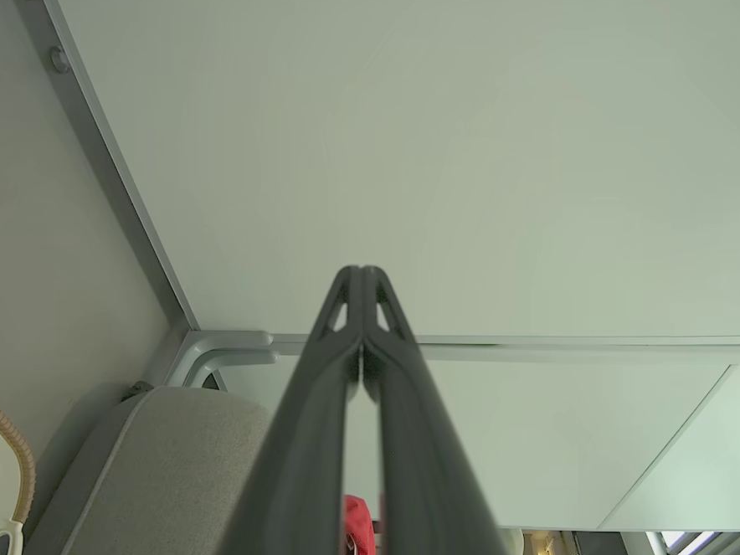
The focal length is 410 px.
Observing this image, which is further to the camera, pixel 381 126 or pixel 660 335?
pixel 660 335

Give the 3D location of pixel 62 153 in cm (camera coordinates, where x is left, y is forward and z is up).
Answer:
(50.9, 63.7, 20.7)

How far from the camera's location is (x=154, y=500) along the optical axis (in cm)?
55.0

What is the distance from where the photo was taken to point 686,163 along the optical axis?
2.001ft

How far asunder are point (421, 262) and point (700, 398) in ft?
2.300

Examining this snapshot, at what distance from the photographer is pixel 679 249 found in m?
0.692

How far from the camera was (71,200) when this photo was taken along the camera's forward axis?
0.655 m

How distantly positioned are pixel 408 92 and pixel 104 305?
0.642 meters

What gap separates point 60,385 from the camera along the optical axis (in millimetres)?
605

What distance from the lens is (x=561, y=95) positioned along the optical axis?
570mm

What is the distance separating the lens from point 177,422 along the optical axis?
26.08 inches

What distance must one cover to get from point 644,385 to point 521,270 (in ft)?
1.343

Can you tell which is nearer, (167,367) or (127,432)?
(127,432)

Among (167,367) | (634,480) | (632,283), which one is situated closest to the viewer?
(632,283)

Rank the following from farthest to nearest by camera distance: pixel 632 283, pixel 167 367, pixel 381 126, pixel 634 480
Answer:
pixel 634 480, pixel 167 367, pixel 632 283, pixel 381 126

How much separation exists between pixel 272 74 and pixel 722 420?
1154 millimetres

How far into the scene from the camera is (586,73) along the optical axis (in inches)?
21.72

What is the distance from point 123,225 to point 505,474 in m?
1.124

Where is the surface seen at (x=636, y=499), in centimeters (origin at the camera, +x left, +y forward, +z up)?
(-73.5, 110.2, -61.1)

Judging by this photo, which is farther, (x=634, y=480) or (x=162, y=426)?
(x=634, y=480)

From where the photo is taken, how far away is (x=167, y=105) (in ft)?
1.956

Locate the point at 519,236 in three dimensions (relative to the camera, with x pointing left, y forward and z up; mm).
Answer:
(-255, 705, 70)

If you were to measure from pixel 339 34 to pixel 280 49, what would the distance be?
0.084 meters
